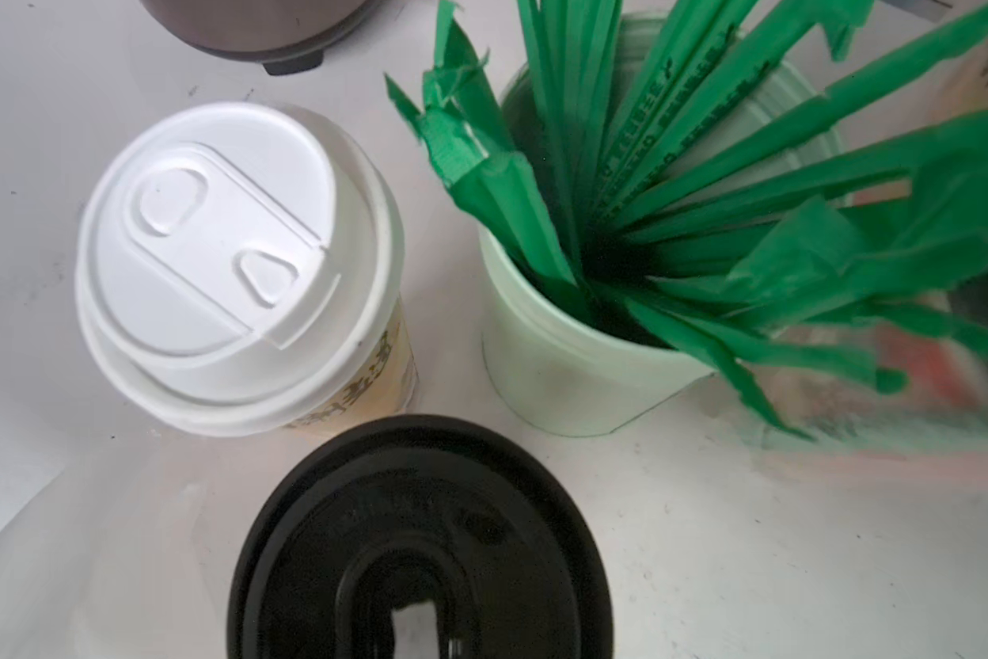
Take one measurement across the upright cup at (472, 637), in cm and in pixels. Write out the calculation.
Actual size ≈ 8.4 cm
Edges: (226, 637), (613, 637)
Size in pixels = 613 - 226 = 387 px
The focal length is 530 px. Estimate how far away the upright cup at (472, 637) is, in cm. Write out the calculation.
Depth = focal length · actual size / size in pixels = 530 · 8.4 / 387 = 11.5 cm
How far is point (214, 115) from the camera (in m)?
0.142
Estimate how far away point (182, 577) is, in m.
0.299
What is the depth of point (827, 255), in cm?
9.9
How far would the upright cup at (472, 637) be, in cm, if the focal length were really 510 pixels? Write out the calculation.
Depth = focal length · actual size / size in pixels = 510 · 8.4 / 387 = 11.1 cm
